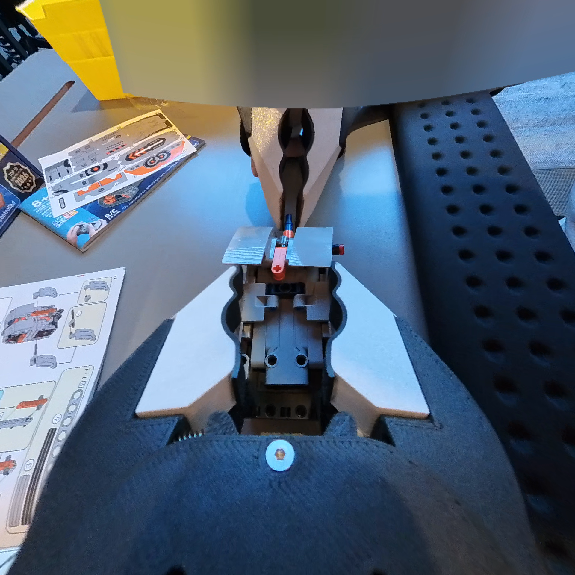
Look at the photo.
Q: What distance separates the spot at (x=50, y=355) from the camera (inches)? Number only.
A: 7.4
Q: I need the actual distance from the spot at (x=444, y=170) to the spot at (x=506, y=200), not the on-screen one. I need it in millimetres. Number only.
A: 53
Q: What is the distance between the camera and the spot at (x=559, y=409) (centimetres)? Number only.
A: 12.4
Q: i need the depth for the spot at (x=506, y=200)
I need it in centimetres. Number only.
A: 18.6
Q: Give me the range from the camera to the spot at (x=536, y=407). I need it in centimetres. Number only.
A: 12.6
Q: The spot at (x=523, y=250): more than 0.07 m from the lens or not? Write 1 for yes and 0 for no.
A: 1
